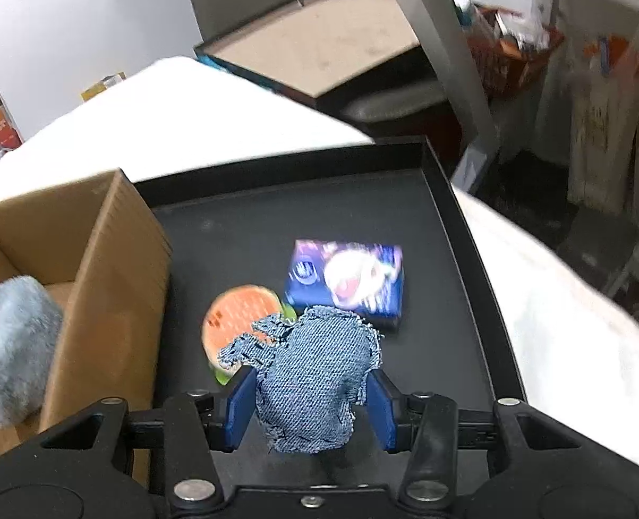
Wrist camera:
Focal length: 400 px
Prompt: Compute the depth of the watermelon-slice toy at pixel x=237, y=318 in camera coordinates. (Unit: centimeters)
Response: 22.1

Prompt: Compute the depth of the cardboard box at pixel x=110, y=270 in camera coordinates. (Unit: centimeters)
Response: 18.6

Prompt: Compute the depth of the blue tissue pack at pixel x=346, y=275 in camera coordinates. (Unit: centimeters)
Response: 24.3

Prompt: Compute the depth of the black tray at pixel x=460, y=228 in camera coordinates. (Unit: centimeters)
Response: 25.5

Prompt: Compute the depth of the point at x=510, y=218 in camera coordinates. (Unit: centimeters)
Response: 57.8

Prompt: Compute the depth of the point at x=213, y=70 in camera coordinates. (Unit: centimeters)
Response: 53.0

